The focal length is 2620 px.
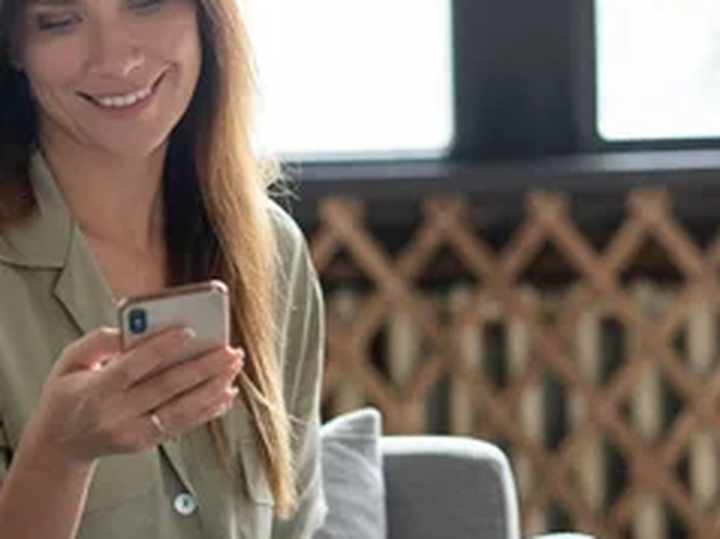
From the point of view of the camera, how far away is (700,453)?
164 inches

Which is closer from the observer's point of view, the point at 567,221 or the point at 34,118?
the point at 34,118

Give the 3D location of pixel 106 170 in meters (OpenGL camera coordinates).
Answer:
(-0.18, 0.07, -1.84)

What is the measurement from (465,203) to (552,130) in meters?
0.26

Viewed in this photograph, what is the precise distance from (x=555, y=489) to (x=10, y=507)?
2611 millimetres

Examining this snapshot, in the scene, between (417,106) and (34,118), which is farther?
(417,106)

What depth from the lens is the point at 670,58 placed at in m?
4.38

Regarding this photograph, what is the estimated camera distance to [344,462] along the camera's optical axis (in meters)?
2.15

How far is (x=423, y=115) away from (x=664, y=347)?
59cm

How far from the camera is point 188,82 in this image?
1.82 meters

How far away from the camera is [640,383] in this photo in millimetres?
4168

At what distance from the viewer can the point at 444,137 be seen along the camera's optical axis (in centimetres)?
438

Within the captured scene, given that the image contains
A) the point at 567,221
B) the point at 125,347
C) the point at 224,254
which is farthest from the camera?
the point at 567,221

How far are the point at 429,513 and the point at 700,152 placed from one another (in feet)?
7.34

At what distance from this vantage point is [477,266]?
412 cm

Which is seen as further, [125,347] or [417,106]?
[417,106]

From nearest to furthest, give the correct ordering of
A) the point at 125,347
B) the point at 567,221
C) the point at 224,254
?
1. the point at 125,347
2. the point at 224,254
3. the point at 567,221

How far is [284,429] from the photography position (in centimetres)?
184

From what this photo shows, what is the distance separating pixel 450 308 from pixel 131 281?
2370 mm

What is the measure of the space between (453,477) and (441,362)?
1956 mm

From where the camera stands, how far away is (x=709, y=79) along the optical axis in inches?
172

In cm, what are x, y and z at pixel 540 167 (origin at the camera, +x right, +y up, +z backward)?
(28, 16, -411)

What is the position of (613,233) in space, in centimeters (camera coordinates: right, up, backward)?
(41, 6, -427)
